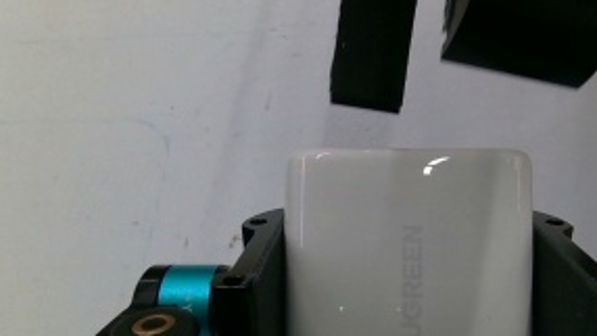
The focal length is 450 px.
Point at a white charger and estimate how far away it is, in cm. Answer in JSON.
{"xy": [408, 226], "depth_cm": 8.9}
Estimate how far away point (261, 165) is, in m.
0.29
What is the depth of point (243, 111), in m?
0.30
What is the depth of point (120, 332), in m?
0.07
